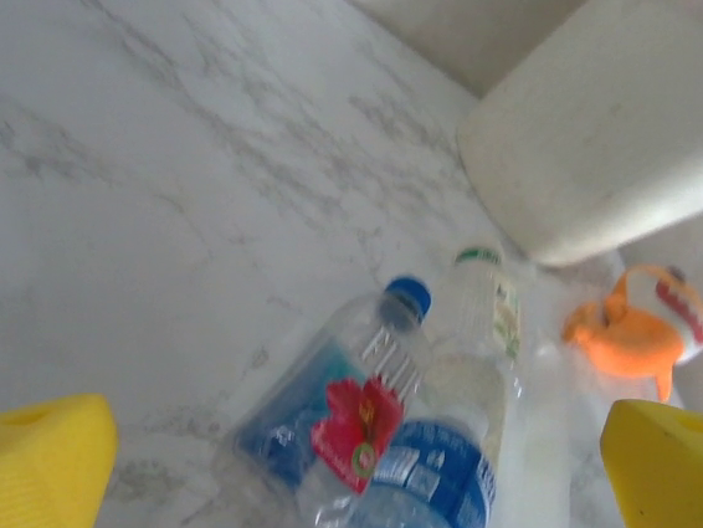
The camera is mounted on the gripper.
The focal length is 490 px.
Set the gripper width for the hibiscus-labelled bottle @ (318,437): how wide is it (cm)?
It measures about 5.5 cm.
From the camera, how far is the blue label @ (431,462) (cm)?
About 22.2 cm.
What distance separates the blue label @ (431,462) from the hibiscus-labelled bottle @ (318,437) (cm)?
~6.0 cm
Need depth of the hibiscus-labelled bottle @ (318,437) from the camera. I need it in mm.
About 197 mm.
